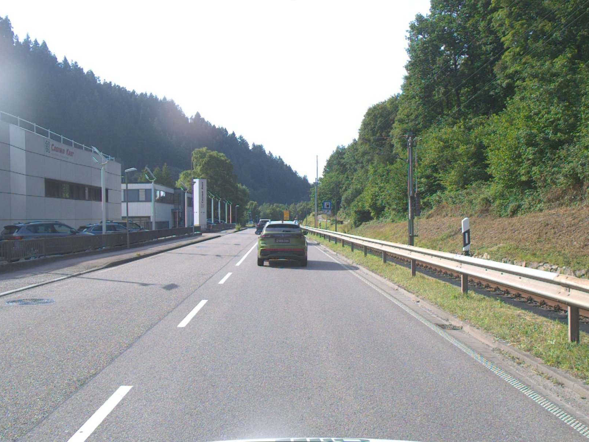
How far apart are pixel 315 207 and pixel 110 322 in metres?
42.9

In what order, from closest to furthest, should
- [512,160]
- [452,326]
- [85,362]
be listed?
[85,362]
[452,326]
[512,160]

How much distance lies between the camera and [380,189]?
7766cm

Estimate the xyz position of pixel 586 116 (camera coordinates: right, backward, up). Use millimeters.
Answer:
(14937, -30436, 5108)

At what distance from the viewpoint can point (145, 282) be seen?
569 inches

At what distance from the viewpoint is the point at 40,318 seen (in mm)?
9120

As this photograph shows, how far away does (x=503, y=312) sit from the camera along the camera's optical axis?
873 cm

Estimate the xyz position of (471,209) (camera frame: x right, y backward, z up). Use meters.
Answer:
(13.20, -44.47, 0.81)

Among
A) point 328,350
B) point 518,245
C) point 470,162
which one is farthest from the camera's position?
point 470,162

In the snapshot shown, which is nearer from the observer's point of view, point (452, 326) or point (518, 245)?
point (452, 326)

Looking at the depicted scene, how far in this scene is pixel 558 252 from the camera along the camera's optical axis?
22951 millimetres

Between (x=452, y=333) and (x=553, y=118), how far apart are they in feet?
90.7

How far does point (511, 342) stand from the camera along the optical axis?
7.28m

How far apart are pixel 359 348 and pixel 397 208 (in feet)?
214

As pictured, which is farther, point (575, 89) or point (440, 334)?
point (575, 89)

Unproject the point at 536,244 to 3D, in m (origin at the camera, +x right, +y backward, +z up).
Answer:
(10.55, -25.93, -0.95)

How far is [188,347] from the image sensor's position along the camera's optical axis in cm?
712

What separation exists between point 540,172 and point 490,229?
3953mm

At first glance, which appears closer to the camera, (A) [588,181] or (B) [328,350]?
(B) [328,350]

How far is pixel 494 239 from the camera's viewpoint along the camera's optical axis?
31.2 meters

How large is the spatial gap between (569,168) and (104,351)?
90.3 ft

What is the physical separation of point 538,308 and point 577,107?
25.4 metres

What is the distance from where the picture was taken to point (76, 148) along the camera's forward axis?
46.5 meters
